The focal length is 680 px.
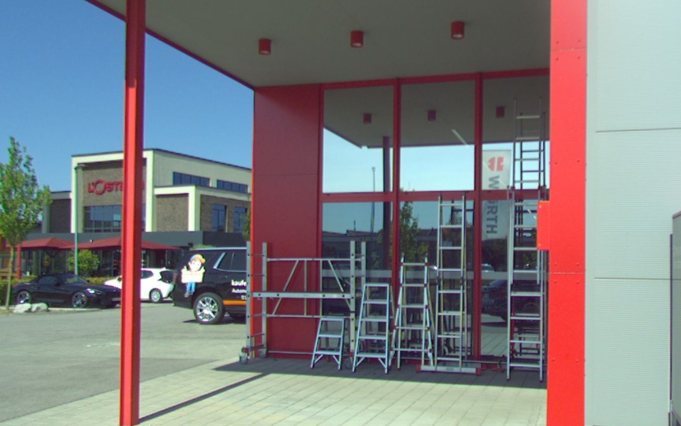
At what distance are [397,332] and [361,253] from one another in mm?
1264

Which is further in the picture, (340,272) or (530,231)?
(340,272)

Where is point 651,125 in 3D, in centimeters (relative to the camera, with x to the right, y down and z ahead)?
(210, -57, 452)

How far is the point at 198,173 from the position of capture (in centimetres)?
5180

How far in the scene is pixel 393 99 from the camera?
9.66 metres

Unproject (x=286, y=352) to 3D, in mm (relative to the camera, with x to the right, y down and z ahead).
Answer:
(-772, 1995, 9984)

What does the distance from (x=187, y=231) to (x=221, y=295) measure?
96.5 feet

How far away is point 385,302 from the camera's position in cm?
890

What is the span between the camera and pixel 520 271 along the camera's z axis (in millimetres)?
8329

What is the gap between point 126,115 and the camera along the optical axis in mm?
6246

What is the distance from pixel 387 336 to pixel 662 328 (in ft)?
15.3

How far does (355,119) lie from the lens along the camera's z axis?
1261 cm

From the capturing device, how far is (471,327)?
9.83 meters

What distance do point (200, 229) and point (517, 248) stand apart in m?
39.7

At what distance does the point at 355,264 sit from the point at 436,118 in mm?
3710

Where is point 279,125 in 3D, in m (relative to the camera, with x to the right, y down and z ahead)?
(-0.90, -1.27, 10.35)

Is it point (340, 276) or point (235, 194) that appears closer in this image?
point (340, 276)

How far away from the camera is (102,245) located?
36.4m

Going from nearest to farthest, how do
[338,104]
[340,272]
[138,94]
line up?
[138,94] < [340,272] < [338,104]

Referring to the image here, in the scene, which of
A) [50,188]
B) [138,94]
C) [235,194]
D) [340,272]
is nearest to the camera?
[138,94]

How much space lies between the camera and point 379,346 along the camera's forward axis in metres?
9.58

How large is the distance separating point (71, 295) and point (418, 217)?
19216 millimetres
